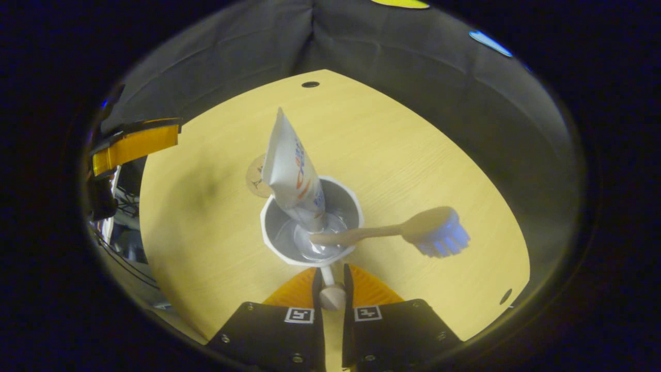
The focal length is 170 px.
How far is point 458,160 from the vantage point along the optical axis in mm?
261

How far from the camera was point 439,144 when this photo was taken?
0.929 feet

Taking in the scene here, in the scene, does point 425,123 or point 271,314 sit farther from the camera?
point 425,123

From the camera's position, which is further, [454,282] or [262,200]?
[262,200]

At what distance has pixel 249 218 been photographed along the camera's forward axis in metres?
0.246

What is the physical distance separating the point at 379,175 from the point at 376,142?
8.6cm

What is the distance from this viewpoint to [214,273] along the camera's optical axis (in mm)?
204

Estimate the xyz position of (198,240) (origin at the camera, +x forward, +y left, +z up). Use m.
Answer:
(0.230, 0.226, -0.077)

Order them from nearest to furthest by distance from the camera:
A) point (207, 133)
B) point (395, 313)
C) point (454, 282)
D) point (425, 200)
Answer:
1. point (395, 313)
2. point (454, 282)
3. point (425, 200)
4. point (207, 133)

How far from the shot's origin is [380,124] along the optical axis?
31.8 cm

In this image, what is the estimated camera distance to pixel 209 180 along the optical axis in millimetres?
288

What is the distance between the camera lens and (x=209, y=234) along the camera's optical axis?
0.235m

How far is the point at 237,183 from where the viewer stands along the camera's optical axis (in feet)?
0.919

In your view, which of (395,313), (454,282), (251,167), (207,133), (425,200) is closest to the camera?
(395,313)

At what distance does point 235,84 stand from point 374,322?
100.9cm

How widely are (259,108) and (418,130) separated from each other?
1.359 ft

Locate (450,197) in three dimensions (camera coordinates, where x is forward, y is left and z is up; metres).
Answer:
(0.227, -0.205, 0.009)

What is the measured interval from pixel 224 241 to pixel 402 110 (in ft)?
1.628

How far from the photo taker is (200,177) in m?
0.292

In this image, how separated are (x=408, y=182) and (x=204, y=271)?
378 millimetres

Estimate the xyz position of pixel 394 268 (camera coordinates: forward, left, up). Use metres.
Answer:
(0.191, -0.089, -0.097)

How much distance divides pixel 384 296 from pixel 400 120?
0.391 metres

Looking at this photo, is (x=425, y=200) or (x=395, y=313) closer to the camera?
(x=395, y=313)
